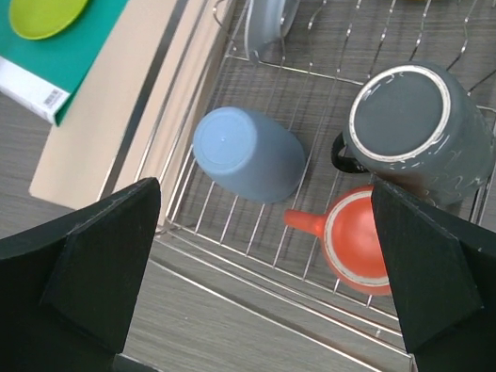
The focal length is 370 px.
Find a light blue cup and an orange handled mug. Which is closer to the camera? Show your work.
Light blue cup: at (245, 151), depth: about 26.1 cm
Orange handled mug: at (345, 230), depth: about 22.5 cm
Depths: 22.5 < 26.1
Closer: orange handled mug
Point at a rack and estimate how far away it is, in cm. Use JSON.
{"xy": [354, 28], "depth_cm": 40.0}
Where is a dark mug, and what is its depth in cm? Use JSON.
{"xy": [416, 131], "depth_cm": 24.4}
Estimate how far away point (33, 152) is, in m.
0.506
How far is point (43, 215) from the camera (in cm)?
47.3
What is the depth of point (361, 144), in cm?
25.6
